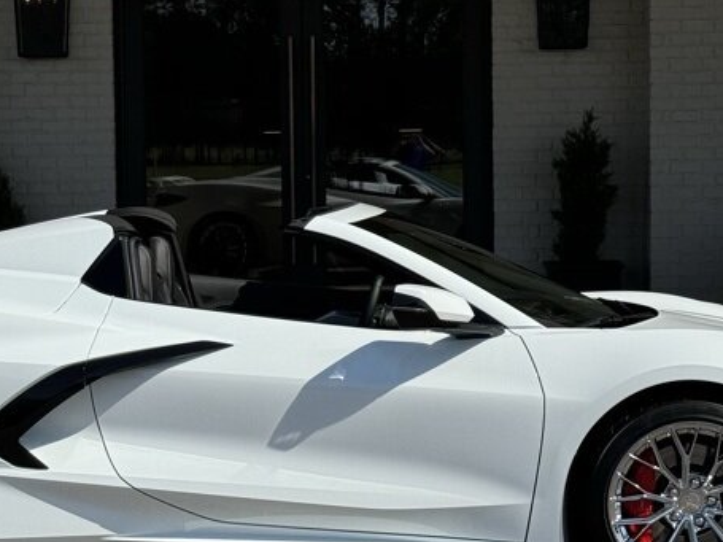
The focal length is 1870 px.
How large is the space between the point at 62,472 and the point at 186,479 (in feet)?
1.30

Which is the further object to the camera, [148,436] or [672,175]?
[672,175]

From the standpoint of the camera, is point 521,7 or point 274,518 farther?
point 521,7

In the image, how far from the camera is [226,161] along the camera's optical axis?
13.6 m

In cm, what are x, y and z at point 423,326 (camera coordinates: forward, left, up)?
(609, -20, -18)

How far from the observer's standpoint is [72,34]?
13.6 m

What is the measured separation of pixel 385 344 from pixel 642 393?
0.83 m

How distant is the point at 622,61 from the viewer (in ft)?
44.4

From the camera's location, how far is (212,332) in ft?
19.8

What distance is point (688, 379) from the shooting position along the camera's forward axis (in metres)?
5.92

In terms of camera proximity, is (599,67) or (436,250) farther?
(599,67)

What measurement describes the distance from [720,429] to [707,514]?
0.88 ft

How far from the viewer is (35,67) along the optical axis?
13.6m

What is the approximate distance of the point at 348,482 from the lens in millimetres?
5950

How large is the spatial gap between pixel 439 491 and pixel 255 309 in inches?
46.1

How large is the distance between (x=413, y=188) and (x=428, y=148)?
0.31 metres

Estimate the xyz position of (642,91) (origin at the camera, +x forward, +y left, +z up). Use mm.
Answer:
(13473, -2009, 1285)

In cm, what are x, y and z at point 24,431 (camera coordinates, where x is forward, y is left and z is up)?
(595, 108, -51)

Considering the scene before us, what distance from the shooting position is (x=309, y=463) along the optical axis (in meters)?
5.96

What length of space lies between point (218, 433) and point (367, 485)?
0.50 meters

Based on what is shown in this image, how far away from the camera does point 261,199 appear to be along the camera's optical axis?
44.3ft
